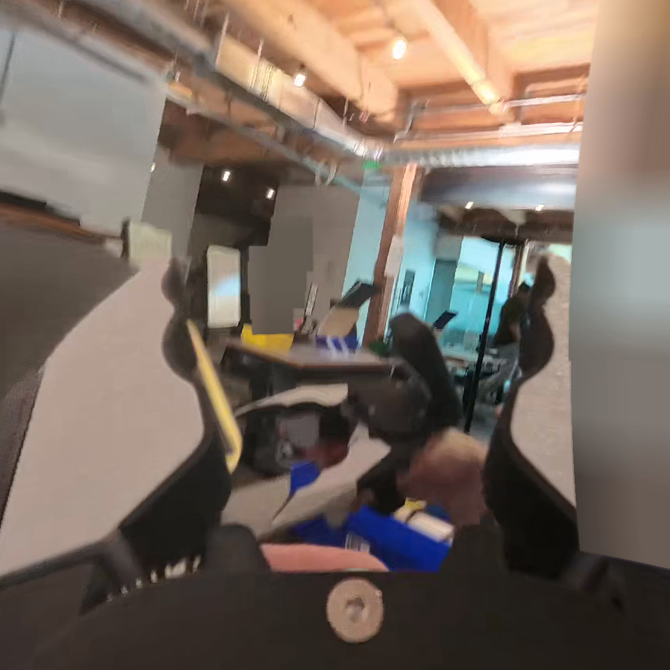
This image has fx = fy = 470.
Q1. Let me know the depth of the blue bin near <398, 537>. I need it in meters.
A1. 0.64m.

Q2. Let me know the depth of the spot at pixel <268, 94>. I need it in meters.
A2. 3.71m.

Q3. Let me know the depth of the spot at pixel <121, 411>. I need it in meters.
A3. 0.08m.

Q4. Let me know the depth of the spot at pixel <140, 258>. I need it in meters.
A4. 1.60m.

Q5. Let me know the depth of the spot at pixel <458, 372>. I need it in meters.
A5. 4.84m.

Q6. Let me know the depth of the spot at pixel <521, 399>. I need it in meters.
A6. 0.08m.

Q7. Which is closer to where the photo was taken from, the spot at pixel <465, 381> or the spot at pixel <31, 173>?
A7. The spot at pixel <31, 173>.

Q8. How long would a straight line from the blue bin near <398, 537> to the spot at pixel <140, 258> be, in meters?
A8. 1.33m.

